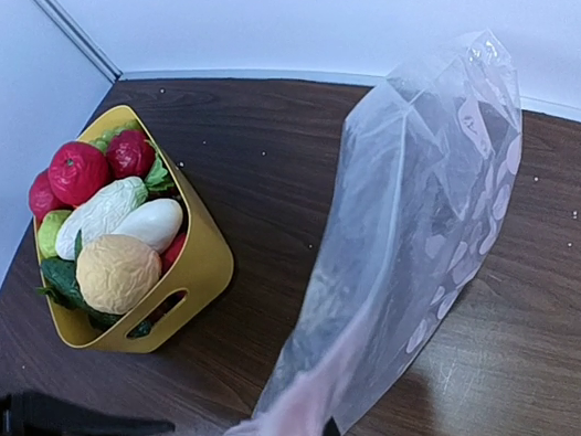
- Order the spot at pixel <559, 370> and the spot at pixel <160, 200> by distance to the camera: which is closest? Tell me briefly.
- That would be the spot at pixel <559, 370>.
- Estimate how far from the lens the spot at pixel <13, 56> is. Tell me briefly.
- 57.8cm or so.
- How much distance separates the camera from the spot at pixel <505, 296>? Tell me briefly.
- Looks like 31.2cm.
- How far does the spot at pixel <341, 33> lie from the point of view of this shot? Tell me briefly.
- Roughly 45.3cm from the viewpoint.
- How far is the spot at pixel <146, 145> from me, looking through this camera? Tell me briefly.
- It's 41.9cm away.
- how far is it the spot at pixel <13, 56> to the spot at pixel <505, 296>
Tell me briefly.
- About 91.8cm, straight-line.
- Give me the range from the camera to the spot at pixel <219, 395>. Tell me briefly.
- It's roughly 37.1cm from the lens.
